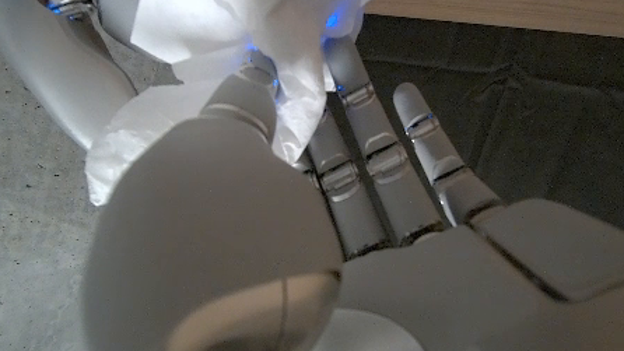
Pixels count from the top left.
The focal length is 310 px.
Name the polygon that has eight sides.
An octagon
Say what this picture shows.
A grey robot hand with jointed fingers is holding a crumpled, thin white sheet that looks like tissue or paper.
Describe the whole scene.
A close-up shows a smooth grey robotic hand gripping a crumpled white sheet, with small blue glints of light on the sheet and fingers. Behind it are a speckled grey surface on the left, a dark creased area on the right and a strip of light wood along the top. Part of another smooth grey robotic part is visible at the upper left.
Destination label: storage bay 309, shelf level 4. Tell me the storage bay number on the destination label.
Bay 309
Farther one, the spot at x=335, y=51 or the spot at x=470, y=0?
spot at x=470, y=0
